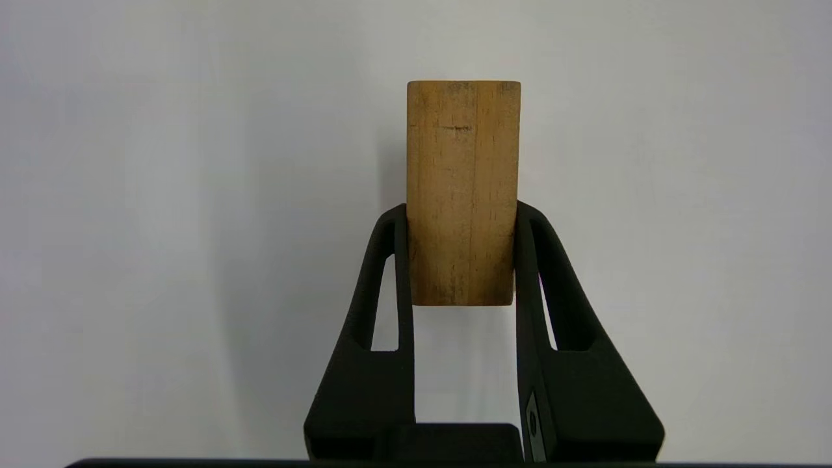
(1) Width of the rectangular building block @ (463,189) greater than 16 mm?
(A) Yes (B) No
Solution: (A) Yes
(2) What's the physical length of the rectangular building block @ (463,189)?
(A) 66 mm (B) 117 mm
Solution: (A) 66 mm
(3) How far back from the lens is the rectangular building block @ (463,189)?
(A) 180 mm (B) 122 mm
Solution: (B) 122 mm
